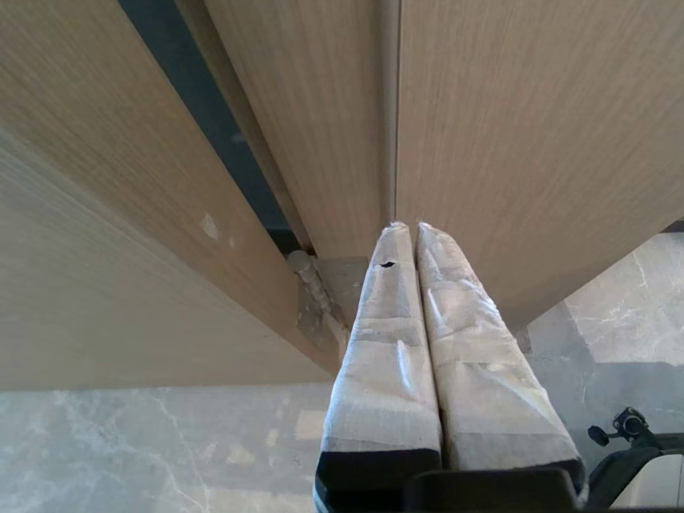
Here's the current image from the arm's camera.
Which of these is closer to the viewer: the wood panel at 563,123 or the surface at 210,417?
The wood panel at 563,123.
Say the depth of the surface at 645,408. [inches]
25.2 inches.
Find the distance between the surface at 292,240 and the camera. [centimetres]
35.3 centimetres.
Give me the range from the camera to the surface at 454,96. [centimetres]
18.5 centimetres.
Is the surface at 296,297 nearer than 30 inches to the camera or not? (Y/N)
Y.
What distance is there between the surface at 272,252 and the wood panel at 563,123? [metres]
0.184 metres.
